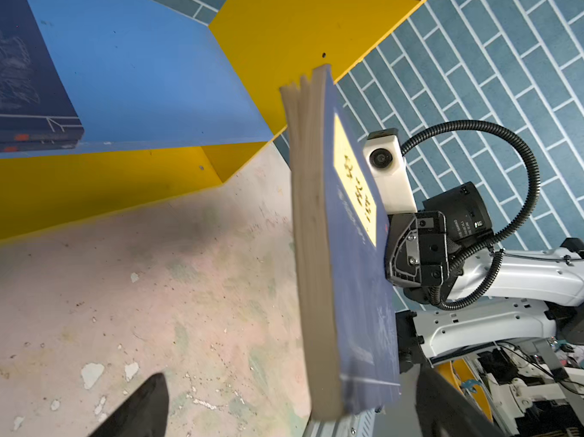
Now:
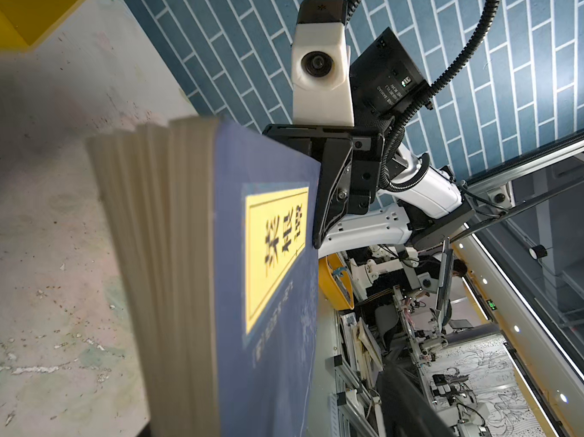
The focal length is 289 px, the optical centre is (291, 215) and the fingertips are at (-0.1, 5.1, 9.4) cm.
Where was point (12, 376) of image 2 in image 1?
[192, 404]
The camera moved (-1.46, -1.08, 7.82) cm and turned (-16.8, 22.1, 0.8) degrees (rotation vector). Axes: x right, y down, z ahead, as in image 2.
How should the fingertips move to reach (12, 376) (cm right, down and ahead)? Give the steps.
In image 1: (192, 404)
Lens distortion: small
Corrected for the turn = (192, 404) rotated by (16.8, -22.1, -0.8) degrees = (71, 328)
Shift in x = 71 - 12 = 59 px
Pixels from centre = 71 - 291 = -220 px
Depth = (focal length * move right - pixels from centre * move ahead) / shift = (289 * (-1.46) - (-220) * 7.82) / 59 = (-421.94 - (-1720.4)) / 59 = 1298.46 / 59 = 22.0 cm
Right of the camera: about -21.3 cm
Down from the camera: about 11.3 cm
Offset = (right, down, depth) - fingertips = (-21.3, 11.3, 22.0) - (-0.1, 5.1, 9.4) = (-21.2, 6.2, 12.6) cm
Would the fingertips close on that exact spot? no
